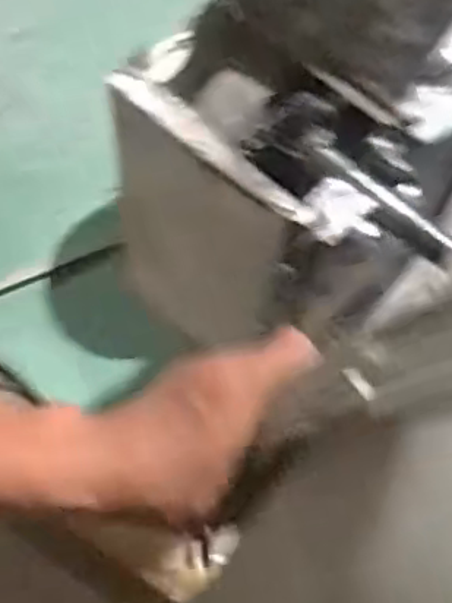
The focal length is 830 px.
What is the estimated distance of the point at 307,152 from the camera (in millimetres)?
769

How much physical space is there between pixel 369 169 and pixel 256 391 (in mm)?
418

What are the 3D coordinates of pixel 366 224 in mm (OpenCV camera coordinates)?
(124, -68, 753)

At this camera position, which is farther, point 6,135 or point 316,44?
point 6,135

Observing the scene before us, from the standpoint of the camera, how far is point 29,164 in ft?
5.526

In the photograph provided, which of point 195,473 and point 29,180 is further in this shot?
point 29,180

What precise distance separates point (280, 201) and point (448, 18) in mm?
237

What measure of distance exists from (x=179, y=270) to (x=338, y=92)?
333 millimetres

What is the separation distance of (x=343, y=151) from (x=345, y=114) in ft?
0.109

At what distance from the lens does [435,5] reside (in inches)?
30.69

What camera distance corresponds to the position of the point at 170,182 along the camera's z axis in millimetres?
870

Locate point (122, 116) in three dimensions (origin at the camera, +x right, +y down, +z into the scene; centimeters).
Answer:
(-10.0, -17.7, 80.0)

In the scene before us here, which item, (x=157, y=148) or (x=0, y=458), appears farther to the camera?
(x=157, y=148)

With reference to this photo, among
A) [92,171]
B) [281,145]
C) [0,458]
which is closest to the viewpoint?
[0,458]

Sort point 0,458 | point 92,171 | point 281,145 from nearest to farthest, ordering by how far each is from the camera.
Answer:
point 0,458
point 281,145
point 92,171

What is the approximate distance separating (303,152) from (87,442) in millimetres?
430

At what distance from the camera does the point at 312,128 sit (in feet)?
2.493

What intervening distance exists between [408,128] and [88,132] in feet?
3.499

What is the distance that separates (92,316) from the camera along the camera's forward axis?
1579 millimetres

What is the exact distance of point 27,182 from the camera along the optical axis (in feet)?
5.526

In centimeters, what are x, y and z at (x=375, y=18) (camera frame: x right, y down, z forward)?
(13.9, -26.5, 79.8)

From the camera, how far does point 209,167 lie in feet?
2.594

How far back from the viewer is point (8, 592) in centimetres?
132.3
